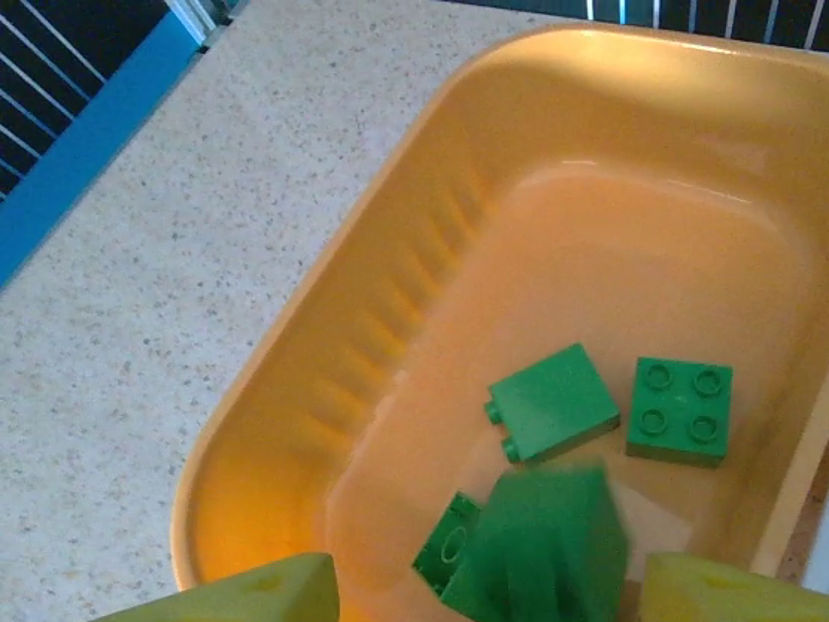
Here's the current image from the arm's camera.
**Question:** Should a planner that only sees the right half of the picture be able to grasp the green lego at (680, 399)?
**Answer:** yes

**Question:** If the green lego at (680, 399) were knocked straight sideways toward the closer of the photo's left and right edges, which edge would it head for, left or right?
**Answer:** right

